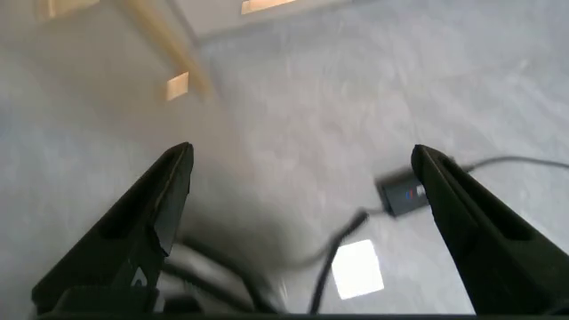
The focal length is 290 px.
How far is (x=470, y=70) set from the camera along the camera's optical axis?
80.5 cm

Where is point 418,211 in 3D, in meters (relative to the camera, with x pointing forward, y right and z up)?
(0.764, 0.364, -0.137)

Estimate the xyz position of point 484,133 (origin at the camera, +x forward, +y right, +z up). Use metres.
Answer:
(0.781, 0.556, 0.070)

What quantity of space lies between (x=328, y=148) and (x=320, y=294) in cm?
38.4

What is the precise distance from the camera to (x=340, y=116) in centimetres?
80.5

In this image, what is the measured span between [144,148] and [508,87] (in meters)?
1.038

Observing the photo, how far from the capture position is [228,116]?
0.823 m

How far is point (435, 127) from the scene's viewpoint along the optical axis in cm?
78.9

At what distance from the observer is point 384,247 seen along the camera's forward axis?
0.758 meters

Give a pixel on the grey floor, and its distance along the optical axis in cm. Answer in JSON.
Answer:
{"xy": [484, 133], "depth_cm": 78.1}

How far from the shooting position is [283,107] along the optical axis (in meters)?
0.816

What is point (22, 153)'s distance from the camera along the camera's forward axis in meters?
0.831

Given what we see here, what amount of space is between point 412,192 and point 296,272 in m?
0.372

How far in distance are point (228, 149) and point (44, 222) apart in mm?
555

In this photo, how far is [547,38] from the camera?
81.0 cm
